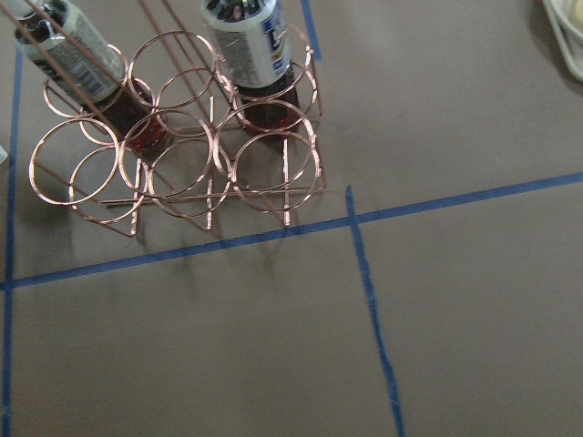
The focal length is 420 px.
Depth reading at point 451,67? Roughly is fine. 0.48 metres.
If you stretched a string from point 251,35 straight to point 426,271, how long would it be? Roughly is fine. 0.27 metres.
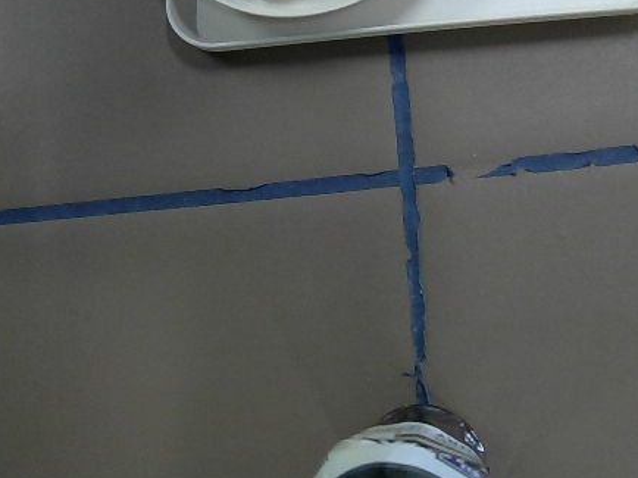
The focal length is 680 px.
Depth reading at point 93,40? Roughly is fine. 0.45 metres.
If you stretched a string from point 293,97 straight to point 579,240, how long would it be? Roughly is fine. 0.18 metres.
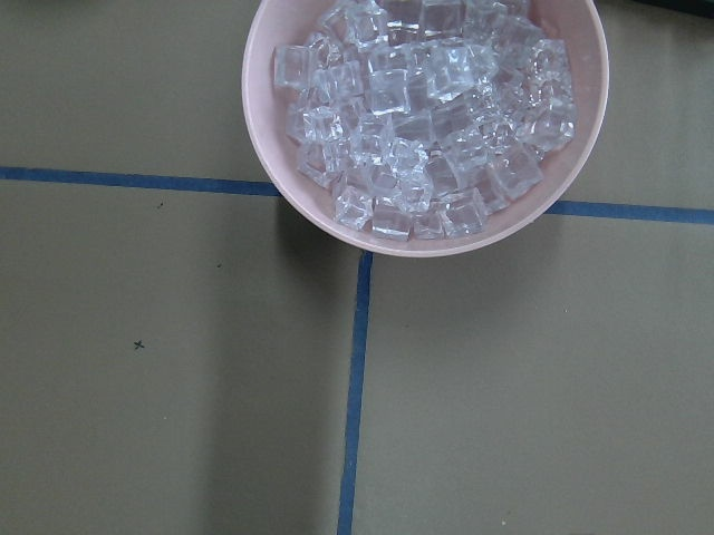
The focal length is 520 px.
Depth reading at point 374,506? Roughly is fine. 0.37 metres.
If you stretched a string from point 426,405 straight to point 214,326, how long would it be? Roughly is fine. 0.17 metres.
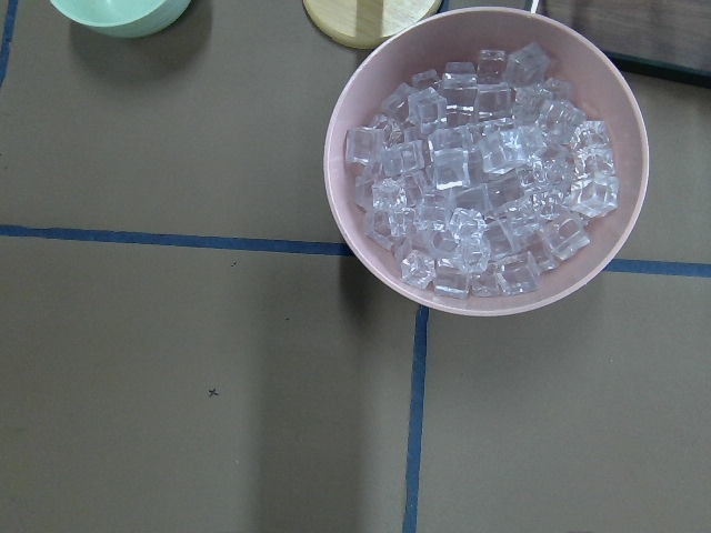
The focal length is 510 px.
Depth reading at point 424,320? Roughly is fine. 0.41 metres.
If you stretched a string from point 57,470 straight to point 318,134, how long would it be? Roughly is fine. 0.36 metres.
